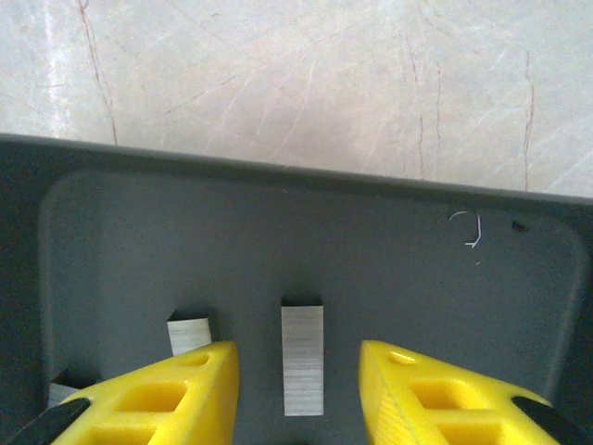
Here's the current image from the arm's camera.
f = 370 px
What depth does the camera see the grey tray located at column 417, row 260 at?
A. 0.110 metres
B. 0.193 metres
A. 0.110 metres
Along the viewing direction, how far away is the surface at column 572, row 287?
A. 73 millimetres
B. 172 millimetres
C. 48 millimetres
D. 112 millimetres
D. 112 millimetres
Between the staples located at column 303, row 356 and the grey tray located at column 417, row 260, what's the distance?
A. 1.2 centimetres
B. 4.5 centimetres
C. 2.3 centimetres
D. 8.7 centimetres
B. 4.5 centimetres
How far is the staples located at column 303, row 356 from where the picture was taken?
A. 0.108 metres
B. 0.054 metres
A. 0.108 metres
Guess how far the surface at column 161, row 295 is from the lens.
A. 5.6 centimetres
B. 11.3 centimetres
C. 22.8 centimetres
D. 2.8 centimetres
B. 11.3 centimetres
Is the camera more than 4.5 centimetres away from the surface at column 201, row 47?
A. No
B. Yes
B. Yes
